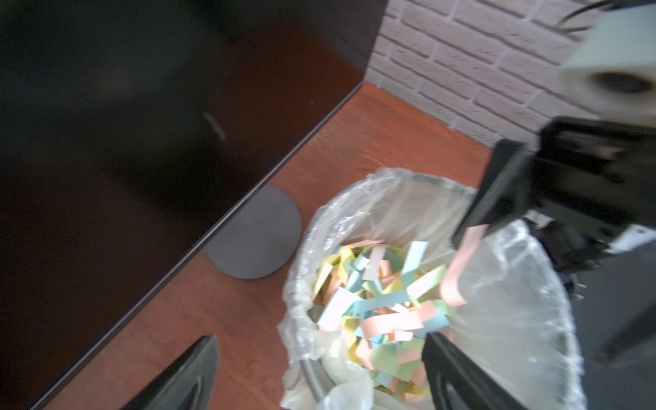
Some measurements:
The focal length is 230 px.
Determine if the end effector, advanced 7 centimeters along its pointing direction, would still be short of the pink sticky note seen at (379, 325).
Answer:
yes
Gripper needs to go left or right to reach the pink sticky note seen at (379, 325)?
Answer:
right
